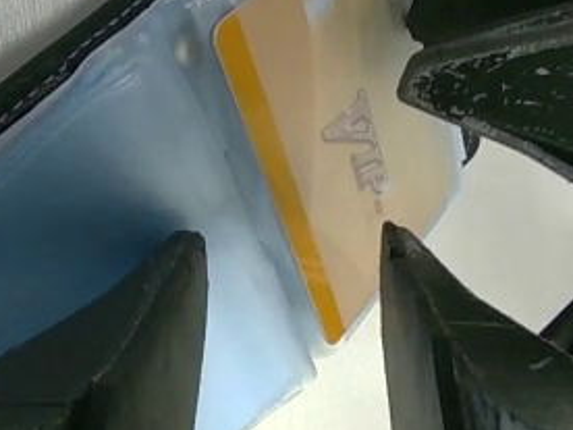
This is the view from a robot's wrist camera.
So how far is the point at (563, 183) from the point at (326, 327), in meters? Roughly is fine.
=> Roughly 0.15 m
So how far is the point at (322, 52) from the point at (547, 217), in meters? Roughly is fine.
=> Roughly 0.17 m
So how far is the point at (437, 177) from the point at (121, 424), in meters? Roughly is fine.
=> Roughly 0.14 m
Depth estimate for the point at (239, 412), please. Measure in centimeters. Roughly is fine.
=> Roughly 18 cm
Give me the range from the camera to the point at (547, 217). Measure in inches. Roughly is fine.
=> Roughly 12 in
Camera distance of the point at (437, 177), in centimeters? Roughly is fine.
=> Roughly 21 cm
